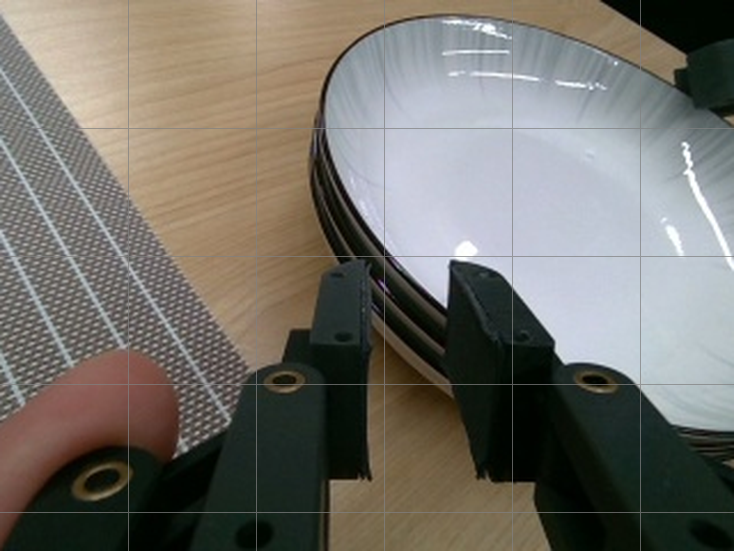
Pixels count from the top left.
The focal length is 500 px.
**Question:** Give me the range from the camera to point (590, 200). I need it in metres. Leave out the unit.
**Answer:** 0.196

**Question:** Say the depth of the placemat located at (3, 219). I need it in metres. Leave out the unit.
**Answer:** 0.149

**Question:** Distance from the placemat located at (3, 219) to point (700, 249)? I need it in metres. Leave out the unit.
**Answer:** 0.244

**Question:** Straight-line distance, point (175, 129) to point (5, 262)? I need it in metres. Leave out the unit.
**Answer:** 0.082

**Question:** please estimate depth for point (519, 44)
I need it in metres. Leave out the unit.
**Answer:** 0.211

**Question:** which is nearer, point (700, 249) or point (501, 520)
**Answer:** point (501, 520)

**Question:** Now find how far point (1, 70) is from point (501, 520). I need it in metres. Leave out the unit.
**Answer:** 0.235

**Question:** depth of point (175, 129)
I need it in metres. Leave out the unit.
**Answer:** 0.195

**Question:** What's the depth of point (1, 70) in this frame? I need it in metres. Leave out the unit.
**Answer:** 0.189

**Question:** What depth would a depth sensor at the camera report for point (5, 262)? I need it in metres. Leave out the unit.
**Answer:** 0.140

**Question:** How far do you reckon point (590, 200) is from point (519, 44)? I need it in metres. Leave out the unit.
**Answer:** 0.074

